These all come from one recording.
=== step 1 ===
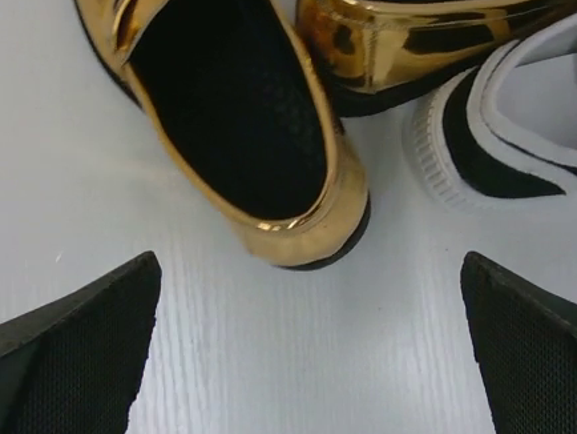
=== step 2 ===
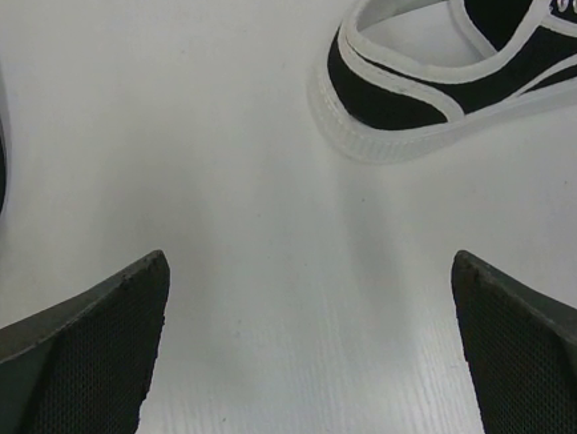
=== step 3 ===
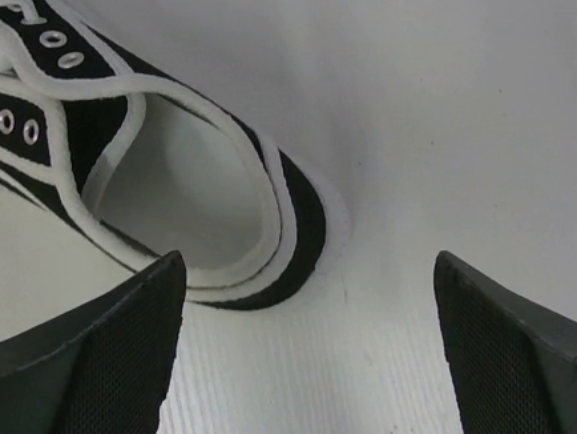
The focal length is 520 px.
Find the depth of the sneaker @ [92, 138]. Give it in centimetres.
It's about 18.2 centimetres away.
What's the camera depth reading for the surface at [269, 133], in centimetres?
Roughly 24.9 centimetres.
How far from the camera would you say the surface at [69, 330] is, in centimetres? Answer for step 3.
The surface at [69, 330] sits about 9.3 centimetres away.
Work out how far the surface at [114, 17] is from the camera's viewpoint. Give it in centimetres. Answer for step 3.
About 25.6 centimetres from the camera.
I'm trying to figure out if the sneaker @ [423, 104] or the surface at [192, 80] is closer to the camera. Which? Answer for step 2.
The sneaker @ [423, 104] is nearer.
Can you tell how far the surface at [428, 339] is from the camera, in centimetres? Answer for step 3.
About 24.1 centimetres from the camera.
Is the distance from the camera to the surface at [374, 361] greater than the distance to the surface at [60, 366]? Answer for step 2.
Yes
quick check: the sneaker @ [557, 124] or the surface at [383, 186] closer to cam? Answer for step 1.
The sneaker @ [557, 124], I think.
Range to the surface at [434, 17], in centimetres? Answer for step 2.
Around 26.4 centimetres.
